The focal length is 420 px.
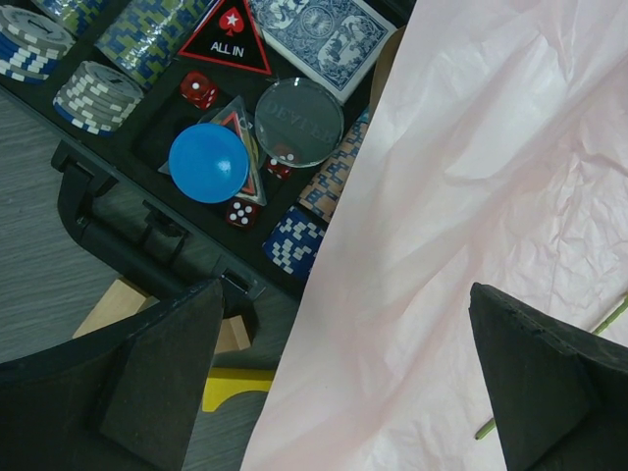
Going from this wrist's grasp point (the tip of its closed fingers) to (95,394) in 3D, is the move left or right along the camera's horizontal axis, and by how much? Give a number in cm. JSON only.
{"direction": "left", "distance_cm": 5.0}

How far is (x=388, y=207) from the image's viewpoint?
8.26 inches

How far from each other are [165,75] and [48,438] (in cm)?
25.2

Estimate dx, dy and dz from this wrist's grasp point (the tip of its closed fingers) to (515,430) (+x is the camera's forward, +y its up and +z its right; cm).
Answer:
(-4.4, -3.2, 4.2)

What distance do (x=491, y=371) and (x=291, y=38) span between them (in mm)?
239

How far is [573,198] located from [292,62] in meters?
0.258

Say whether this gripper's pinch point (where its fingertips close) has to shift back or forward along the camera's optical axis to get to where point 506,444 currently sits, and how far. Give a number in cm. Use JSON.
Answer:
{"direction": "back", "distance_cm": 3.8}

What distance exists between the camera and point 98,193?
286 millimetres

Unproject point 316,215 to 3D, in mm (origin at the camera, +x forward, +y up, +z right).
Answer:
(271, 13, 2)

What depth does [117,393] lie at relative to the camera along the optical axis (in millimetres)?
86

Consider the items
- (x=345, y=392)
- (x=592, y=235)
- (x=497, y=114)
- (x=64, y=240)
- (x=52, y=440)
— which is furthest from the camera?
(x=592, y=235)

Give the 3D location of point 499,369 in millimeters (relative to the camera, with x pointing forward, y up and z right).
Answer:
(115, -38, 52)

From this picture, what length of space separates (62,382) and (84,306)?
28.5cm

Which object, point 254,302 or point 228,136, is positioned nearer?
point 228,136

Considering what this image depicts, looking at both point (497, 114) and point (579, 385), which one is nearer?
point (579, 385)

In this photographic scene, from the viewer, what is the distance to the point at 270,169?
282mm

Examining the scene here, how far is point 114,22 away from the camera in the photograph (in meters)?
0.266

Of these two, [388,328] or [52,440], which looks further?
[388,328]

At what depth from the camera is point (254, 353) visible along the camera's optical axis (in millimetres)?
333

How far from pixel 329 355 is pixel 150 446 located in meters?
0.139

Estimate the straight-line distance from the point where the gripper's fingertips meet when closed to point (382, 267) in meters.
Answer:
0.088

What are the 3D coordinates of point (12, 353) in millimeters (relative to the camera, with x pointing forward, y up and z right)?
(321, -85, -215)

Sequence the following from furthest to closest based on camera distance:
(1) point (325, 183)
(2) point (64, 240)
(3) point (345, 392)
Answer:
(2) point (64, 240) → (1) point (325, 183) → (3) point (345, 392)

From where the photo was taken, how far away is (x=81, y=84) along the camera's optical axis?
26.2 centimetres

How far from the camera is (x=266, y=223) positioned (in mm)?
282

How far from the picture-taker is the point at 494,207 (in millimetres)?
239
